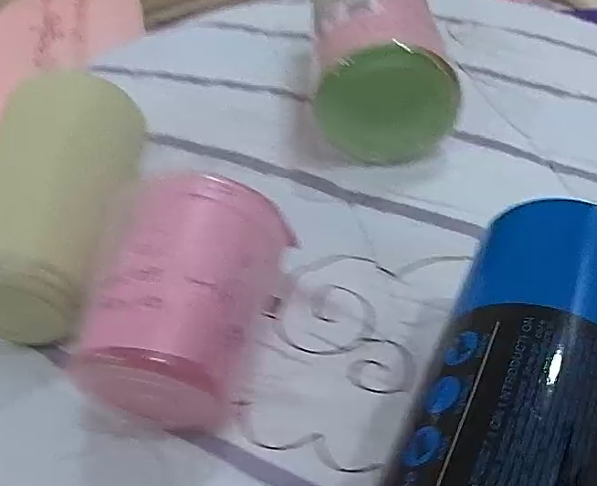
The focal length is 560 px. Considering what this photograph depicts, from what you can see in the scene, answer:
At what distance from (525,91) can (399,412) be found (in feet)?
0.681

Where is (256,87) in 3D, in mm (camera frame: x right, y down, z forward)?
(-28, -95, 335)

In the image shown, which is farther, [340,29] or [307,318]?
[340,29]

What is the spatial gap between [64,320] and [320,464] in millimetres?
118

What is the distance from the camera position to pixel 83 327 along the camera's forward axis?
169mm

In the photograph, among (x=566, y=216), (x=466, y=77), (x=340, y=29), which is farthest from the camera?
(x=466, y=77)

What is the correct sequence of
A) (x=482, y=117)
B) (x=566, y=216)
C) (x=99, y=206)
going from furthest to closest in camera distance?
(x=482, y=117) → (x=99, y=206) → (x=566, y=216)

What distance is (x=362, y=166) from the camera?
26.7cm

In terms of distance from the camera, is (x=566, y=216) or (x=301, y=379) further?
(x=301, y=379)

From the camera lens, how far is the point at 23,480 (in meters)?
0.184

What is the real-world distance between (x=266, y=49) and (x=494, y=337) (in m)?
0.296

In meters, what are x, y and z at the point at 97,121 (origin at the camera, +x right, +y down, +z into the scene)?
(-0.091, -0.057, 0.238)

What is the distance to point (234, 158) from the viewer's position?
287 millimetres

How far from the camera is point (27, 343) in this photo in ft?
0.738

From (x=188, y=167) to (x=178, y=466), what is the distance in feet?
0.522

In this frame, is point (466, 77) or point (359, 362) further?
point (466, 77)

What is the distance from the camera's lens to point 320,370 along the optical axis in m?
0.193

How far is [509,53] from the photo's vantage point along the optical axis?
1.064 ft

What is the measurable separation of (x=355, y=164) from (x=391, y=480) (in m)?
0.177

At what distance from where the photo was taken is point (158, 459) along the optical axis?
0.180m

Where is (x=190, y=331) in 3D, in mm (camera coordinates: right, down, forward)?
(-31, 24, 159)

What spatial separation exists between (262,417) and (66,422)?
0.081m

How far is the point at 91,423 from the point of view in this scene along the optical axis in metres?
0.196
